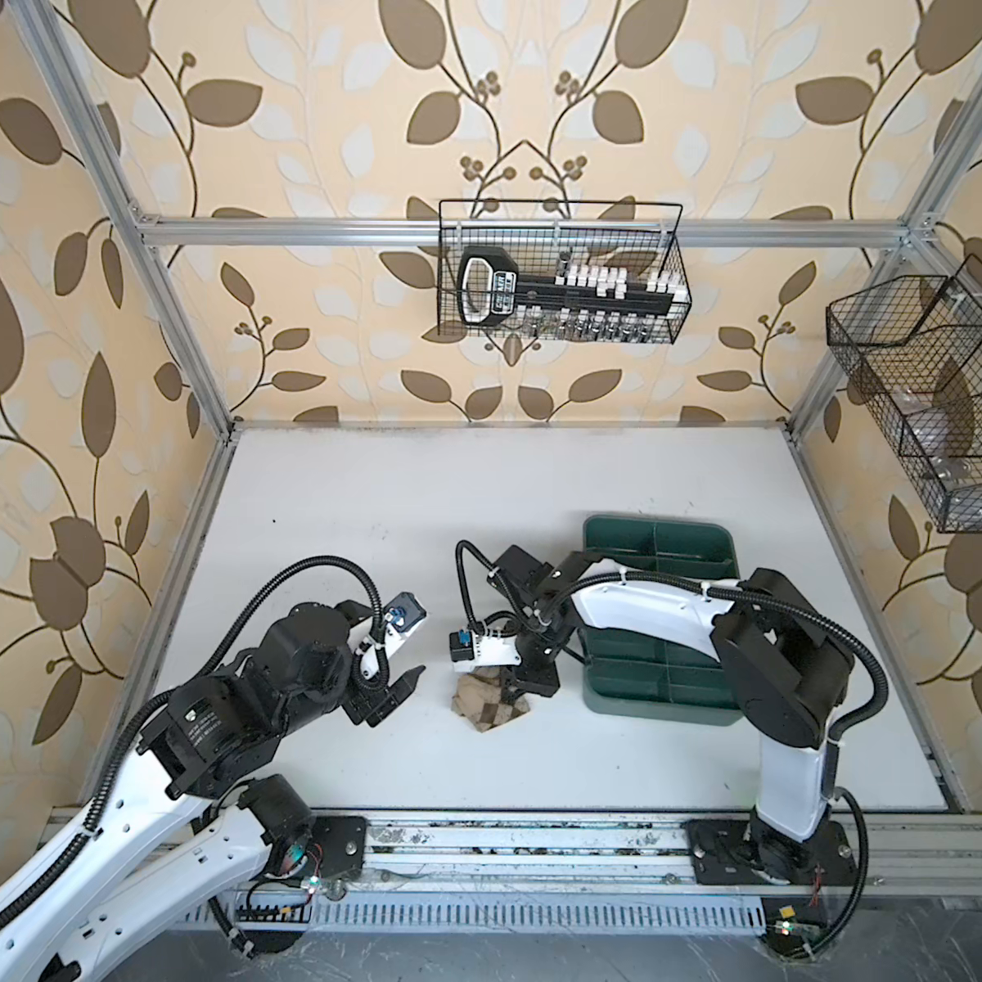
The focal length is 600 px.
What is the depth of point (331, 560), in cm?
59.4
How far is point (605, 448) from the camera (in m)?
1.208
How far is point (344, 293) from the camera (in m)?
1.029
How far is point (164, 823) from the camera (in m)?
0.449
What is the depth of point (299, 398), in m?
1.214
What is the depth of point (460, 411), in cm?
124.0
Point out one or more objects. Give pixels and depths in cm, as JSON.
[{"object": "black white tool in basket", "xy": [581, 298], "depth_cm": 84.0}, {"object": "aluminium base rail", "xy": [420, 871], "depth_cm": 73.7}]
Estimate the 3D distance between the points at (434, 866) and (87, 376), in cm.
80.3
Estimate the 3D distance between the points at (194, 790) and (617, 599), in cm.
40.9
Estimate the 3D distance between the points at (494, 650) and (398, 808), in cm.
24.5
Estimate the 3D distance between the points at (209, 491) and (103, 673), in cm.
39.8
